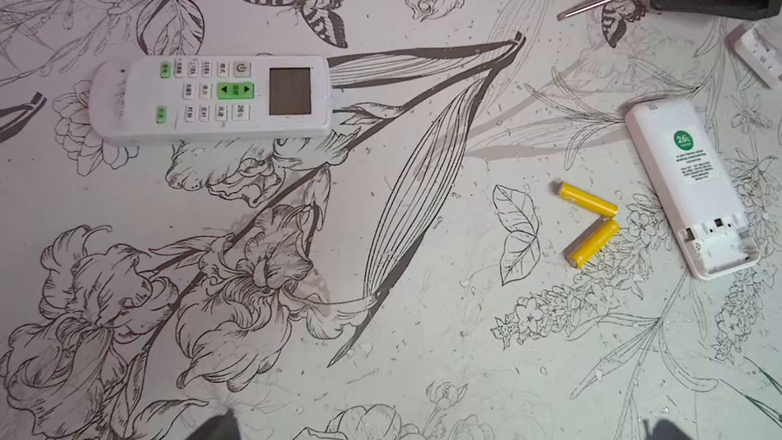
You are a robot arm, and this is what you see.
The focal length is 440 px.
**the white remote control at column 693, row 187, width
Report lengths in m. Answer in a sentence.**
For the white remote control at column 693, row 187, the width is 0.055 m.

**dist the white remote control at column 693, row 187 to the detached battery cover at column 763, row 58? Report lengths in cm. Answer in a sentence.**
Between the white remote control at column 693, row 187 and the detached battery cover at column 763, row 58, the distance is 17.1 cm.

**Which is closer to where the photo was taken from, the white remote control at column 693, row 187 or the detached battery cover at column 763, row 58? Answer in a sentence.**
From the camera's viewpoint, the closer of the white remote control at column 693, row 187 and the detached battery cover at column 763, row 58 is the white remote control.

